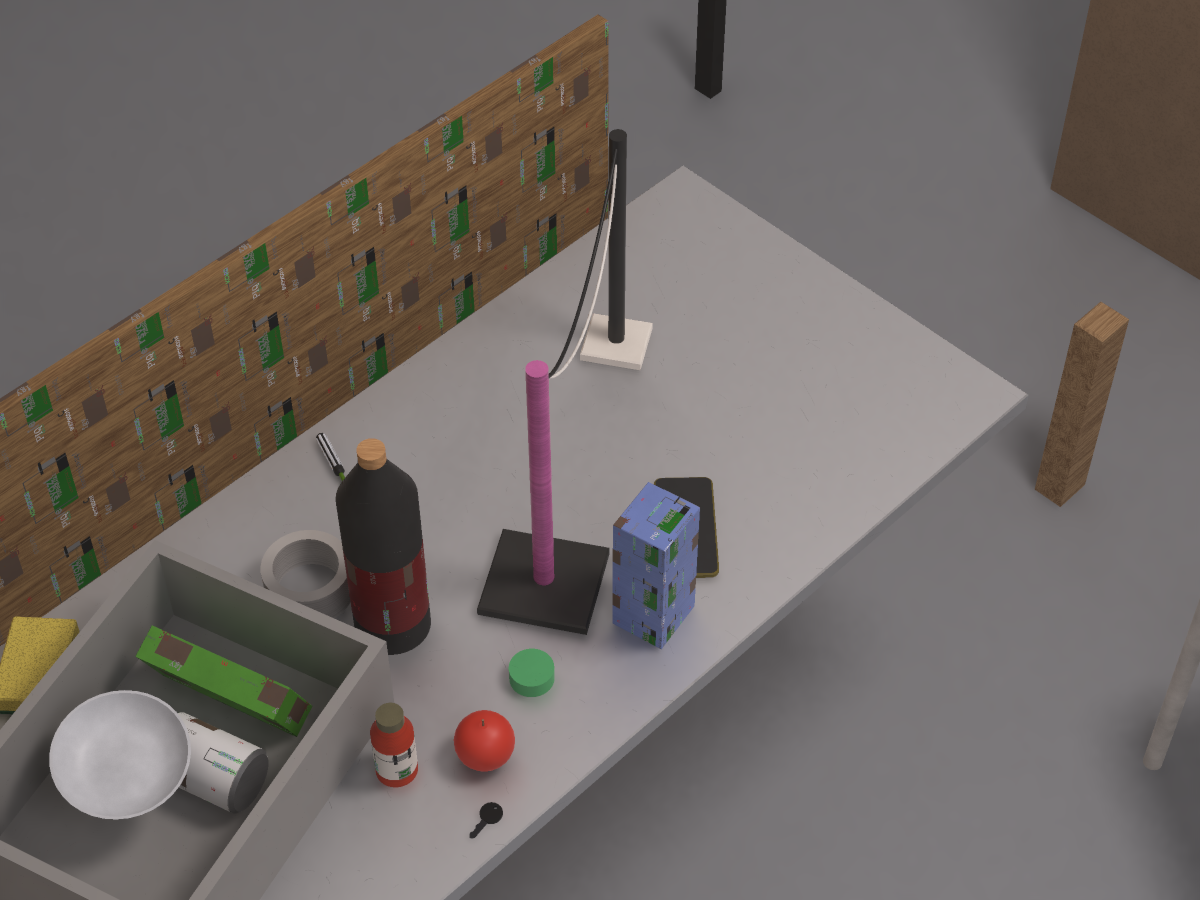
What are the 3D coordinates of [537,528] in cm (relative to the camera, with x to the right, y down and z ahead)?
(-7.0, 8.8, 246.0)

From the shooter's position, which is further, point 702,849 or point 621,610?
point 702,849

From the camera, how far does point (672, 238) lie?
115.18 inches

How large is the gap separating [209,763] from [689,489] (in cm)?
67.3

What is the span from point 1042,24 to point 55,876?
2828 mm

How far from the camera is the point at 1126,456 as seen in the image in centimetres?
358.7

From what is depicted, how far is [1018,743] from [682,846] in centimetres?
52.7

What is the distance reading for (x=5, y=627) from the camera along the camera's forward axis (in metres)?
2.751

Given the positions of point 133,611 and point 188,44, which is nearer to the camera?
point 133,611

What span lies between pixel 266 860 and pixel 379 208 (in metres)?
0.926

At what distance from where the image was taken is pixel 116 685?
2.462m

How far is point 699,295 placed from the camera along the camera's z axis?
2.858 meters

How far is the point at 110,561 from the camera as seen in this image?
2.834m

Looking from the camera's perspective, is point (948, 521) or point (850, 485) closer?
point (850, 485)

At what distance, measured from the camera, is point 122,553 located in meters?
2.844

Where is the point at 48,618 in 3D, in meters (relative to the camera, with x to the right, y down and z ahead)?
(-0.625, 0.191, 2.491)

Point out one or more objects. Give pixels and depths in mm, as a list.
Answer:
- box [654, 564]: 2388 mm

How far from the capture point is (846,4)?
4.331 m
